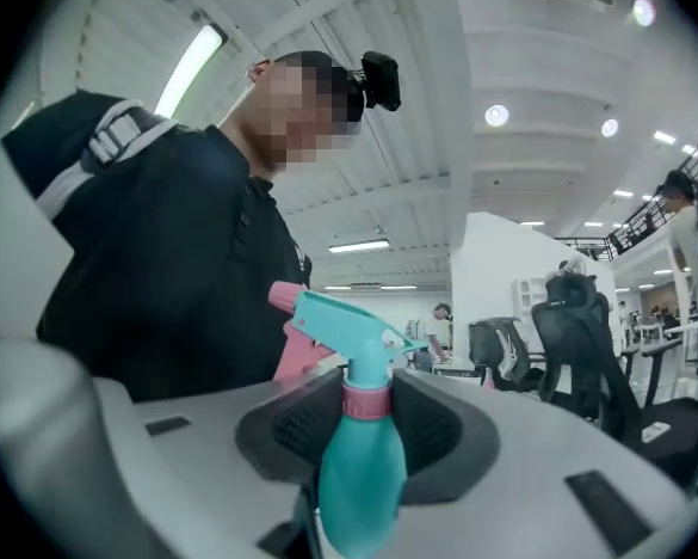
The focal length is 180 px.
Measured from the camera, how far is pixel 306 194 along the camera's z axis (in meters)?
2.565

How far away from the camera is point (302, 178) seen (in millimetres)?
2242

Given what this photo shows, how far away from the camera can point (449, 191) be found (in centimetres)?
190.0

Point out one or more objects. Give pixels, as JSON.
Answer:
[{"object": "pink collar", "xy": [366, 403]}]

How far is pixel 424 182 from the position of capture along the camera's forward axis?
190.4 centimetres

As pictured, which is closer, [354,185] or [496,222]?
[354,185]

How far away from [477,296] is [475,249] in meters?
0.944

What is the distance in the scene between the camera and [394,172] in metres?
1.986

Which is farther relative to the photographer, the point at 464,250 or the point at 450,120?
the point at 464,250

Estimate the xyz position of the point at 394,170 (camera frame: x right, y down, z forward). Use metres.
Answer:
(0.529, -1.336, 1.949)

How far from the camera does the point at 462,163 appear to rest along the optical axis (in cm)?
139.1

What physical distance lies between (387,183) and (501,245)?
2.689 meters

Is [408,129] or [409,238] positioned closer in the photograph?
[408,129]

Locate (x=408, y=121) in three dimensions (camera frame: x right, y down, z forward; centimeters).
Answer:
(51.5, -147.2, 129.0)

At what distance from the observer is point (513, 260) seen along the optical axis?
269.9 centimetres

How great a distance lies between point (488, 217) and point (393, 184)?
8.301ft

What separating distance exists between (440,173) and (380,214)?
1.279 metres

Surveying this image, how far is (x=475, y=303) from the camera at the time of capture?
2687 millimetres
